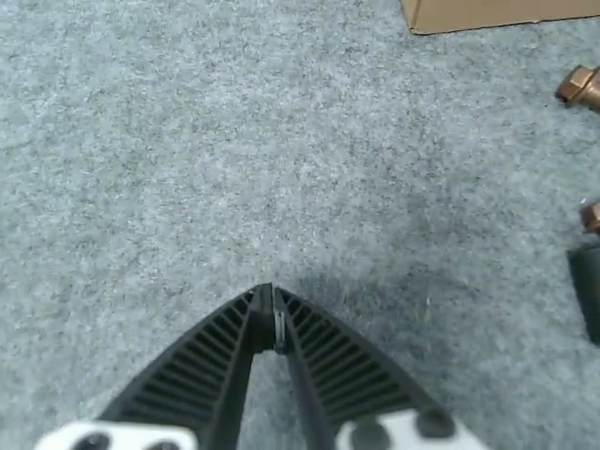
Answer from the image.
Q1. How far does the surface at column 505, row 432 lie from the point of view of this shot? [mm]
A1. 147

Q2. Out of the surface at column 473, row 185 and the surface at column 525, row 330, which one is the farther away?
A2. surface at column 473, row 185

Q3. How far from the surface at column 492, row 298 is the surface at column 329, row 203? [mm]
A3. 75

